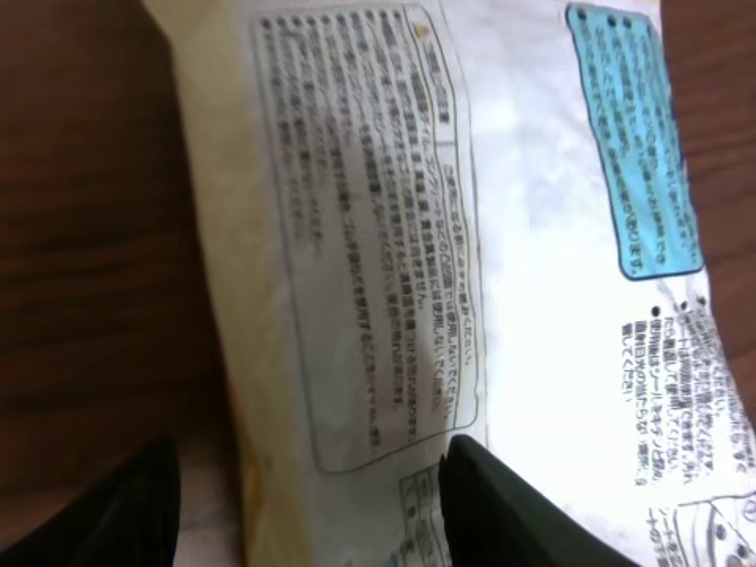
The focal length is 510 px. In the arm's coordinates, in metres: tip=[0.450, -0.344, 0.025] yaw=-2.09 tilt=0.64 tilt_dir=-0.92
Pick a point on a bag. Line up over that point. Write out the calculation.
Bag: pixel (457, 277)
Going straight down, the gripper lands at: (300, 465)
Offset right in the picture ≈ 0.022 m
Offset up in the picture ≈ 0.034 m
Picture right, in the arm's axes = (cos(yaw), sin(yaw)) = (cos(-2.09), sin(-2.09)) = (-0.496, -0.868)
Picture up, in the arm's axes = (-sin(yaw), cos(yaw)) = (0.868, -0.496)
Move = offset right × picture right + offset up × picture up = 0.022 × (-0.496, -0.868) + 0.034 × (0.868, -0.496) = (0.019, -0.036) m
Target = tip + move = (0.450, -0.344) + (0.019, -0.036) = (0.469, -0.380) m
Distance to move = √(0.019² + (-0.036)²) = 0.041 m
Already lined up (within 0.02 m)? 0.041 ≥ 0.02, so no
